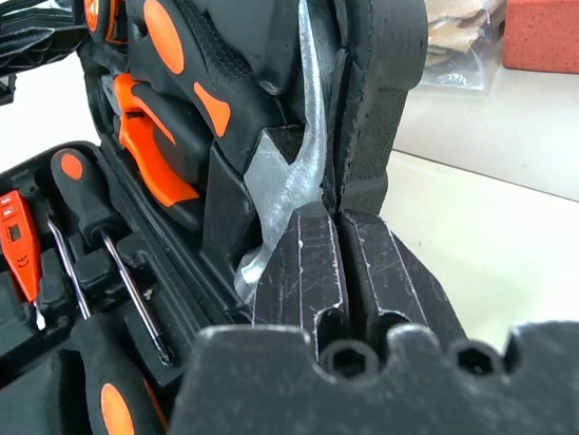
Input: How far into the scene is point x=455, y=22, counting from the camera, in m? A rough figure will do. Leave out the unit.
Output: 0.29
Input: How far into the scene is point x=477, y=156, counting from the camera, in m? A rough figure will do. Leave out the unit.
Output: 0.23
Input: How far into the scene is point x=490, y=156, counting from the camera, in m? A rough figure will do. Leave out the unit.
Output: 0.23
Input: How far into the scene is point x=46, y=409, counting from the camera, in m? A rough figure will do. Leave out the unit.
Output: 0.16
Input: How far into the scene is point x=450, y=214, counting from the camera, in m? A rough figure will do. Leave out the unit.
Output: 0.21
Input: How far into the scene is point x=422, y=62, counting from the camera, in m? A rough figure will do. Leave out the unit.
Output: 0.09
